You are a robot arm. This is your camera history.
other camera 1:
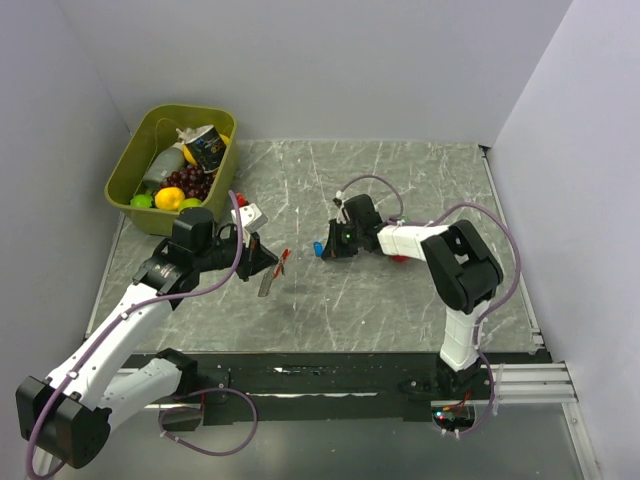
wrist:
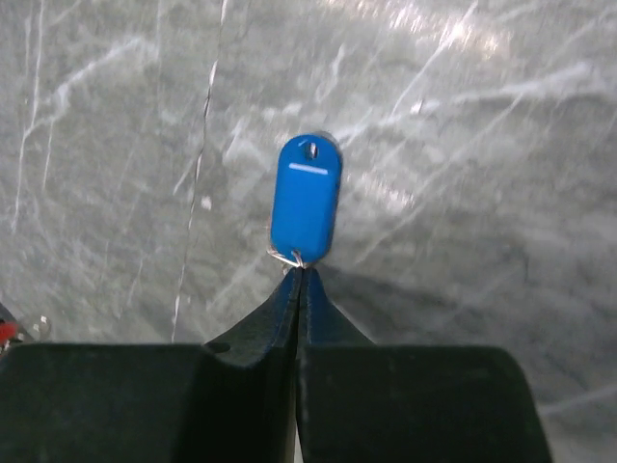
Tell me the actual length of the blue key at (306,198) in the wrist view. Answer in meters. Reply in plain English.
close to 0.045m

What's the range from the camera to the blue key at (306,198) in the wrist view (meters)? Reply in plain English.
Estimated at 0.137m.

